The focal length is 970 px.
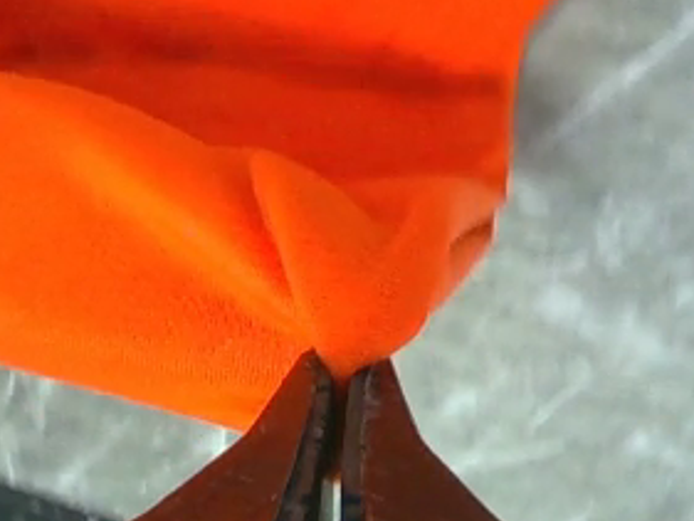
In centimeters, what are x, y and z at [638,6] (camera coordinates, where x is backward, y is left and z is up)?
(-26.8, -8.2, 7.1)

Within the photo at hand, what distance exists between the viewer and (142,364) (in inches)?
6.19

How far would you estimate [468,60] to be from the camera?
27.1 centimetres

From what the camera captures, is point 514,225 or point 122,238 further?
point 514,225

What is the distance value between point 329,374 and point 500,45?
162 mm

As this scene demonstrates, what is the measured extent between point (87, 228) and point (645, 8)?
183 millimetres

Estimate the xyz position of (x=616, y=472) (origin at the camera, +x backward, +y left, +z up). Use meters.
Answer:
(-0.362, -0.101, -0.080)

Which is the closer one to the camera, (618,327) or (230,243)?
(230,243)

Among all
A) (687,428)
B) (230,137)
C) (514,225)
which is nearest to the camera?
(230,137)

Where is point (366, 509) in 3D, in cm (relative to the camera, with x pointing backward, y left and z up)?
(-8.5, -0.2, -2.2)

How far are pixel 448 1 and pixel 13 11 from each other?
12.5 cm

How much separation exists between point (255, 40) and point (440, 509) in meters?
0.212

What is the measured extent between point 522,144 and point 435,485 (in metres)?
0.217

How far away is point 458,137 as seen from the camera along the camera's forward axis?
27.9cm

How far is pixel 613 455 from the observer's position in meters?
0.357

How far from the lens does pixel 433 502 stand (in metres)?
0.087

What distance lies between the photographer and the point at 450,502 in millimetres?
87

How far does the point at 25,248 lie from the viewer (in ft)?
0.507

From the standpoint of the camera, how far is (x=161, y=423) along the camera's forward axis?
0.379m

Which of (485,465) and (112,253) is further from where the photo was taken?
(485,465)

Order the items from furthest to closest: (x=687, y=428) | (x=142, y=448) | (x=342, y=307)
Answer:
(x=142, y=448) → (x=687, y=428) → (x=342, y=307)

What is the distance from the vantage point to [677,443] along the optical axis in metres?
0.350

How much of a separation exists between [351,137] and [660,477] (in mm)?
184
